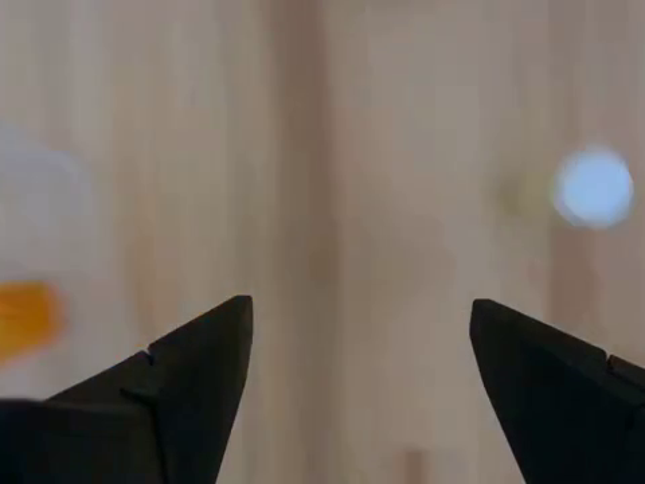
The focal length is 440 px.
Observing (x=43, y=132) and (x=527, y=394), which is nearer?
(x=527, y=394)

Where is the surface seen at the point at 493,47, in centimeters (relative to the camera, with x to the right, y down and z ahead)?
(8.5, -9.6, 21.3)

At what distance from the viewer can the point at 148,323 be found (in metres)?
0.227

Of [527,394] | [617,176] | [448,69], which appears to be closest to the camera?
[527,394]

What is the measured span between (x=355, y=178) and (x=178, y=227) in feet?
0.308

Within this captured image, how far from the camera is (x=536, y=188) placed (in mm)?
217

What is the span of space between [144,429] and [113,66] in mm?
214

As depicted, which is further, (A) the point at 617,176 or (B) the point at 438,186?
(B) the point at 438,186

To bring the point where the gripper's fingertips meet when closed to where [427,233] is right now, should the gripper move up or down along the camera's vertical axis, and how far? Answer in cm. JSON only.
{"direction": "up", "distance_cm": 2.4}

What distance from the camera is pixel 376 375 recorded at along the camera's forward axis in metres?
0.225

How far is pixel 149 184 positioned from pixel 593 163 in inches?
7.79

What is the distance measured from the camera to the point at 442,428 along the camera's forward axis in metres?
0.226

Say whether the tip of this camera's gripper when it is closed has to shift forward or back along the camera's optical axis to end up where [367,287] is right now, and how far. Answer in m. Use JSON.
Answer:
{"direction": "forward", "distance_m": 0.113}

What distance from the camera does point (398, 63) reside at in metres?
0.215

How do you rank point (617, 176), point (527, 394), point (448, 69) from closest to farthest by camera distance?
point (527, 394), point (617, 176), point (448, 69)

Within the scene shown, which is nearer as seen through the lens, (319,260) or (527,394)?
(527,394)

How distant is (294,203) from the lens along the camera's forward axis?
221 mm

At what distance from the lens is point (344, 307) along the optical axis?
0.224 m

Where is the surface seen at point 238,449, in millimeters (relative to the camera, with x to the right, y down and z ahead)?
(-45, 110, 230)

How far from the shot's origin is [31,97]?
8.71 inches

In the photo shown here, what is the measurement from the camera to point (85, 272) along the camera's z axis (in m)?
0.225

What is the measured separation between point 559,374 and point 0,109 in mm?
268

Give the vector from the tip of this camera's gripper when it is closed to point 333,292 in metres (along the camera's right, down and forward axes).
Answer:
(-0.006, 0.006, 0.114)

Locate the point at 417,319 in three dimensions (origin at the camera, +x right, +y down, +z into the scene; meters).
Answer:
(0.049, 0.040, 0.223)

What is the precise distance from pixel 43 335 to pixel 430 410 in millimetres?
204

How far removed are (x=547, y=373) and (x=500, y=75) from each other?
181 millimetres

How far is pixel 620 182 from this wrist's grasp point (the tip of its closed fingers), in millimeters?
113
